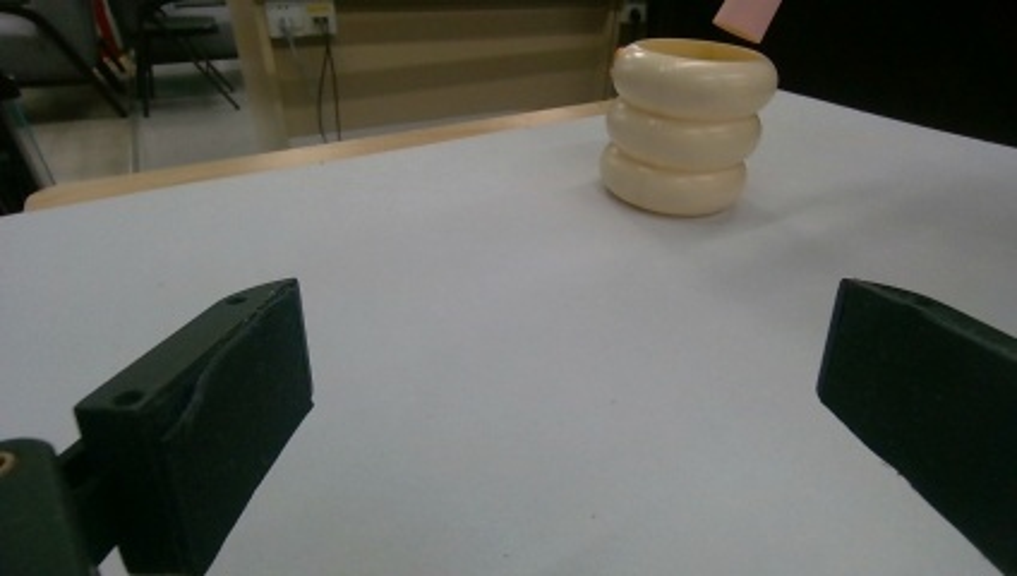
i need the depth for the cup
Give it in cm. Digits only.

30.5

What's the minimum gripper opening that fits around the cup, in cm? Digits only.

9.7

